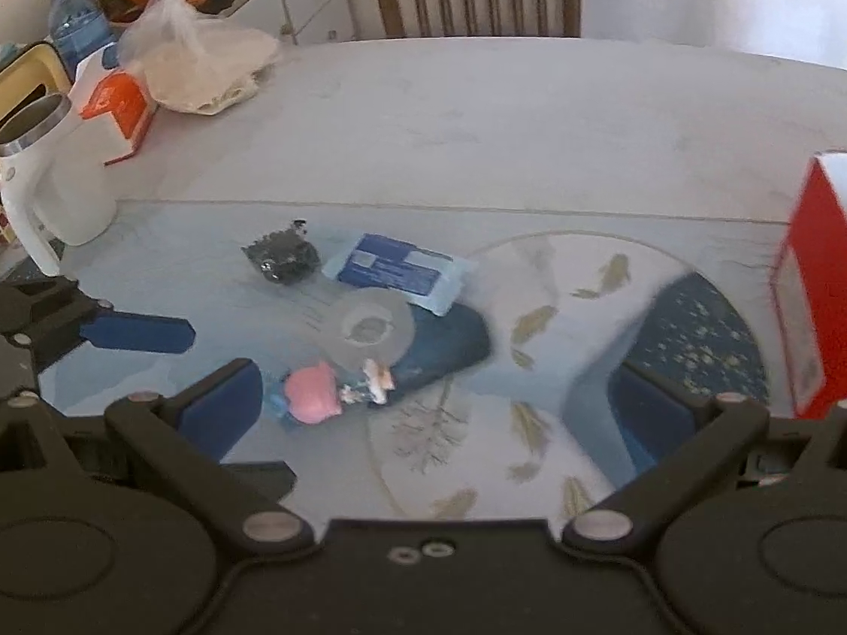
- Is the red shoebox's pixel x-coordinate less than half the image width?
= no
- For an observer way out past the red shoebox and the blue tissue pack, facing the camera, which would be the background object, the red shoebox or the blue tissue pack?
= the red shoebox
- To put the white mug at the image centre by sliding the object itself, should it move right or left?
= right
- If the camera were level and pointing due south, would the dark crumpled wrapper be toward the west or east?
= east
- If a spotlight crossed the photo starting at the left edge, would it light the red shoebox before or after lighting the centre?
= after
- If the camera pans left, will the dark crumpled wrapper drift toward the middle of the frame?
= yes
